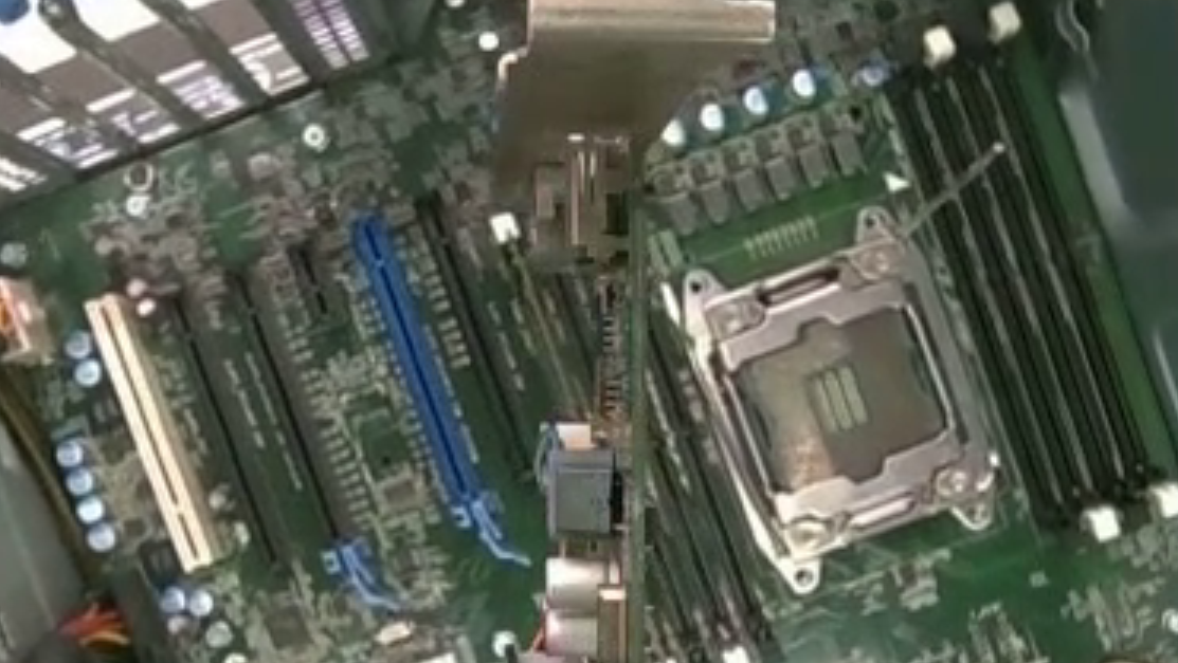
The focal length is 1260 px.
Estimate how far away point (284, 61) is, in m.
0.346
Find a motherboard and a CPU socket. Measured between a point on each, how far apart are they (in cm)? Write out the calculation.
Motherboard: pixel (300, 369), depth ~ 38.2 cm
CPU socket: pixel (849, 426), depth ~ 37.6 cm
Gap in the image plane ~ 16.7 cm
Depth gap = 38.2 - 37.6 = 0.6 cm
Total distance = sqrt(gap in the image plane**2 + depth gap**2) = sqrt(16.7**2 + 0.6**2) = 16.7 cm
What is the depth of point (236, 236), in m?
0.381
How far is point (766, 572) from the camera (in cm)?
38.1
